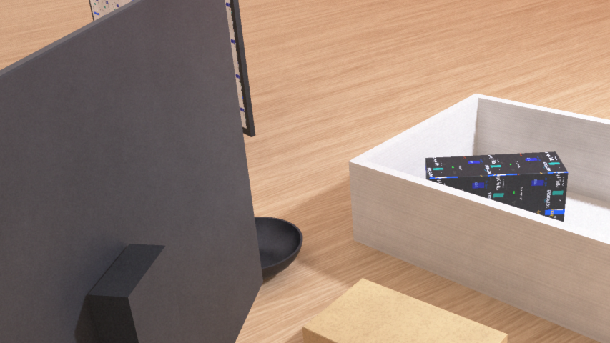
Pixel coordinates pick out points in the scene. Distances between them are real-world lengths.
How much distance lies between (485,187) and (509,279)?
0.468 ft

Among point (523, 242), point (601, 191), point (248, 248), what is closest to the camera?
point (248, 248)

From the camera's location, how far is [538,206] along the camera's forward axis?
896mm

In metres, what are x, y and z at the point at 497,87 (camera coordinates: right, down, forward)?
(0.400, -0.175, 1.454)

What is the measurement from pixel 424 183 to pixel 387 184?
56mm

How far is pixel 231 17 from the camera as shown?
94.8 cm

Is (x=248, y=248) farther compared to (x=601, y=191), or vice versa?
(x=601, y=191)

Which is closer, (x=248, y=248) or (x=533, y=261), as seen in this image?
(x=248, y=248)

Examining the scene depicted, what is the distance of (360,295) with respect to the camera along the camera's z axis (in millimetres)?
792

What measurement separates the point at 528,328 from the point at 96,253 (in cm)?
52.4

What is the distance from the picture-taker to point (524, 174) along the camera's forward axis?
2.879 ft

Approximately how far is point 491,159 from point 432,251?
157 millimetres

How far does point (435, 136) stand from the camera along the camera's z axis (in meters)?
1.01

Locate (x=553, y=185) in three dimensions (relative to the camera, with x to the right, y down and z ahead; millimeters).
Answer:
(313, 18, 881)

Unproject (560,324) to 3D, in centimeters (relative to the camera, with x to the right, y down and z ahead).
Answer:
(27.8, 16.6, 76.1)

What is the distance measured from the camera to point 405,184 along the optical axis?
2.791 feet

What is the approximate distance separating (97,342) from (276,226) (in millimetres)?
551

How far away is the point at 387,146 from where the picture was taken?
3.078ft

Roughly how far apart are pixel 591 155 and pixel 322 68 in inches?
32.10

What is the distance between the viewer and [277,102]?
4.887ft

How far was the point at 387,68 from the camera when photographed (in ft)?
5.35

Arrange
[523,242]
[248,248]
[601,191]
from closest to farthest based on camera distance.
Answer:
1. [248,248]
2. [523,242]
3. [601,191]
